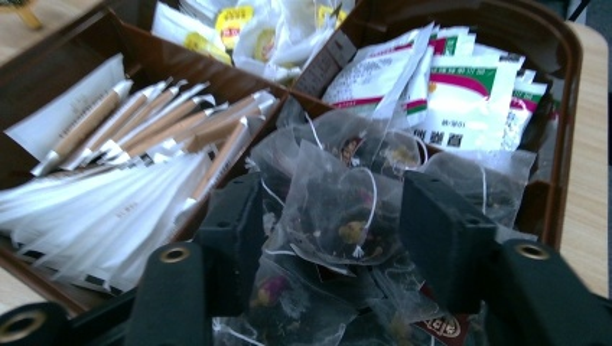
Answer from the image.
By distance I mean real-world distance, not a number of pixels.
Distance of point x=279, y=203 relative to point x=360, y=110? 0.067 m
Give me the range from the camera to point x=19, y=157. 0.160 m
How much extra depth does point x=16, y=144 have over point x=279, y=203? 0.021 m
Give the 3D distance separating point x=565, y=185 and point x=19, y=157. 0.254 m
Check: point x=565, y=185 nearer than 0.087 m to camera? (Y/N) N
I'm checking: point x=308, y=131 further than 0.4 m from the camera? (Y/N) N
